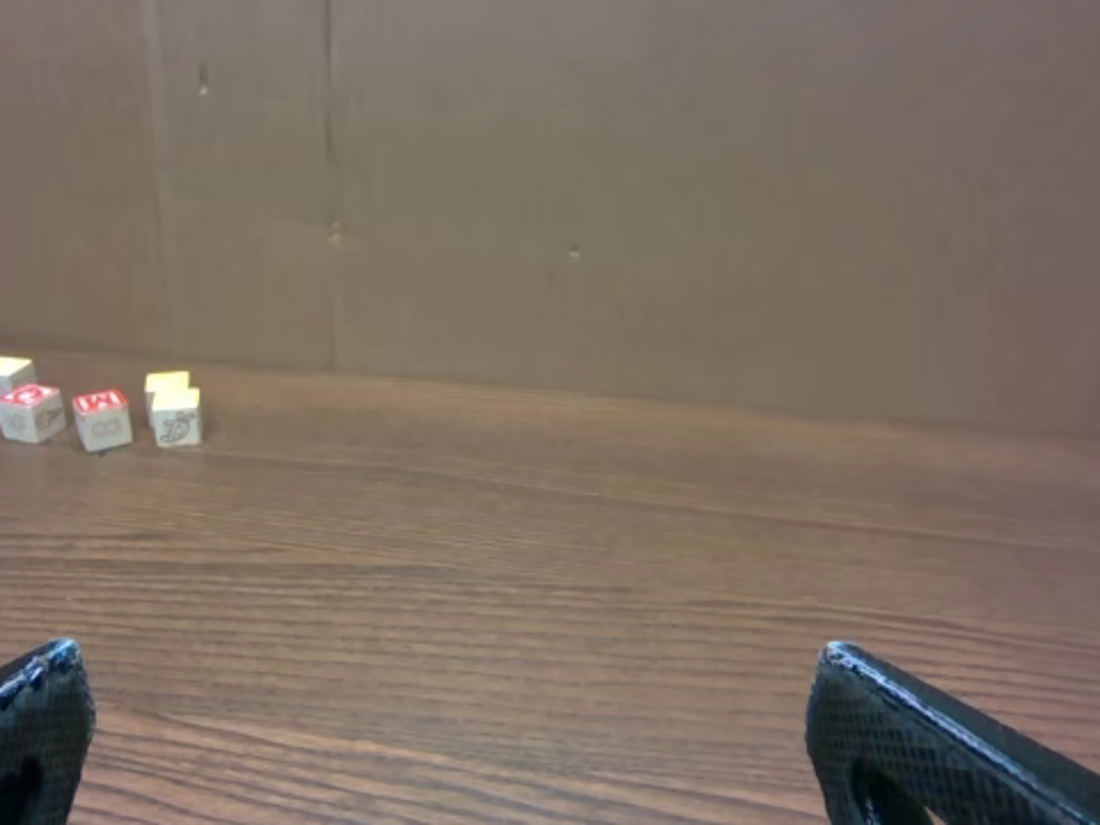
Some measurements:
[request] Teleop here, how wide is the number block near 30,404 so I can set the jaws? Tell me briefly.
[reply] Best guess: 1.8 inches.
[request] Depth of the printed symbol near 173,431 from the viewer? Answer in a sentence.
[reply] It's roughly 20.1 inches from the lens.
